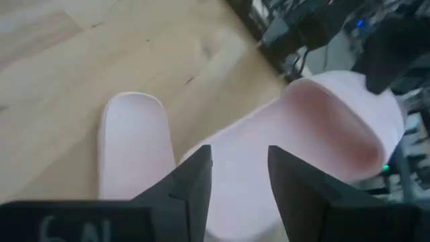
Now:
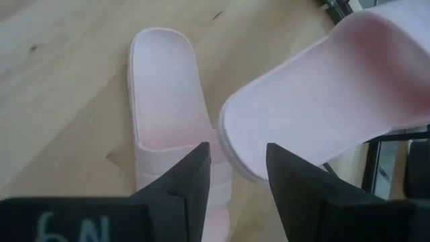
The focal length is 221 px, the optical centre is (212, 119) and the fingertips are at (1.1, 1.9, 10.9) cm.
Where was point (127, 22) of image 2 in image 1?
[102, 86]
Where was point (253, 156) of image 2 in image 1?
[221, 222]
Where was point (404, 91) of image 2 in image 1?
[346, 148]
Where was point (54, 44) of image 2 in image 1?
[24, 105]
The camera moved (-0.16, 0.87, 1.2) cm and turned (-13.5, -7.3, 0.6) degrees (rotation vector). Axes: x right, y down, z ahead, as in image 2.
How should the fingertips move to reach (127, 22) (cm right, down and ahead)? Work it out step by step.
In image 1: (102, 86)
Lens distortion: small
Corrected for the turn = (102, 86) rotated by (13.5, 7.3, -0.6) degrees = (129, 34)
Parallax in y = 34 − 22 = 12 px
Pixels from centre = 34 − 119 = -85 px
Depth = (focal length × move down − pixels from centre × move ahead) / parallax = (221 × 0.87 − (-85) × 1.2) / 12 = (192.27 − (-102)) / 12 = 294.27 / 12 = 24.5 cm
Right of the camera ≈ -9.6 cm
Down from the camera ≈ -10.9 cm
Offset = (right, down, depth) − fingertips = (-9.6, -10.9, 24.5) − (1.1, 1.9, 10.9) = (-10.7, -12.8, 13.6) cm
Would the fingertips close on that exact spot? no
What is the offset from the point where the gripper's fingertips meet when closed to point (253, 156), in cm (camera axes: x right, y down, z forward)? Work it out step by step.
In image 1: (221, 222)
Lens distortion: small
Corrected for the turn = (221, 222) rotated by (13.5, 7.3, -0.6) degrees = (249, 165)
Parallax in y = 165 − 156 = 9 px, too small to triangulate
Depth ≈ 15.7 cm
Right of the camera = (x − centre x) × depth / focal length = (253 − 212) × 15.7 / 221 = 2.9 cm
Down from the camera = (y − centre y) × depth / focal length = (156 − 119) × 15.7 / 221 = 2.6 cm
Offset = (right, down, depth) − fingertips = (2.9, 2.6, 15.7) − (1.1, 1.9, 10.9) = (1.8, 0.7, 4.8) cm
Would the fingertips close on that exact spot? no
